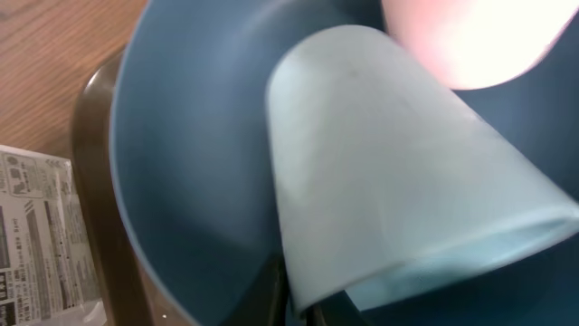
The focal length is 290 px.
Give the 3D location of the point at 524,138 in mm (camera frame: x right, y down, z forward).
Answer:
(98, -11, 123)

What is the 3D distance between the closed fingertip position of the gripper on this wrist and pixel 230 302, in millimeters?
37

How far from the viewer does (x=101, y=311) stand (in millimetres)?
166

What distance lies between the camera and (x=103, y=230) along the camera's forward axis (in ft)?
0.57

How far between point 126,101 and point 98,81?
0.09m

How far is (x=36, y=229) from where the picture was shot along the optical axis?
149 mm

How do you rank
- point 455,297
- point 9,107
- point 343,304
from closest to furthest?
point 343,304, point 455,297, point 9,107

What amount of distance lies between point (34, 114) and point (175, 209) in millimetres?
184

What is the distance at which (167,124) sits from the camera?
5.79 inches

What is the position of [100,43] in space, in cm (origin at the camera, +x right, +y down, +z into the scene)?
(-14.4, -9.1, 21.9)

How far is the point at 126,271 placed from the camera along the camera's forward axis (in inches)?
6.71

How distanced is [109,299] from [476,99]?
8.39 inches

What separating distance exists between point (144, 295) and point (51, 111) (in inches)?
6.34

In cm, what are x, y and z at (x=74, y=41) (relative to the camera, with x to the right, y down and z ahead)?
(-17.1, -9.6, 22.8)

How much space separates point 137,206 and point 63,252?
72 millimetres

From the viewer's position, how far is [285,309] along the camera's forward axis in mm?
70

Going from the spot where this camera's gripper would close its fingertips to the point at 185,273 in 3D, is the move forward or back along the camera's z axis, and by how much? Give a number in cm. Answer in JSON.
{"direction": "forward", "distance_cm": 2.2}

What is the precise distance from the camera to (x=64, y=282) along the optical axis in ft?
0.49

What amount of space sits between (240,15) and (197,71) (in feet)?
0.12

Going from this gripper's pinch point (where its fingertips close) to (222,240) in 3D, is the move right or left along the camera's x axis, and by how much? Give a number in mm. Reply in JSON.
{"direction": "left", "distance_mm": 32}

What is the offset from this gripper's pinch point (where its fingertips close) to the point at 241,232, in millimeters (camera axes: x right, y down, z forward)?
(-24, 0, 50)

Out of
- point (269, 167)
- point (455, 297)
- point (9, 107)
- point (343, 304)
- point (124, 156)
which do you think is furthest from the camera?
point (9, 107)

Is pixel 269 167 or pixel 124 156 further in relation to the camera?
pixel 269 167

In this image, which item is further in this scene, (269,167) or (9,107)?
(9,107)

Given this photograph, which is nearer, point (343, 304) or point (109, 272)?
point (343, 304)

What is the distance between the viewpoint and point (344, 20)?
0.16m

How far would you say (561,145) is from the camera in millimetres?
115
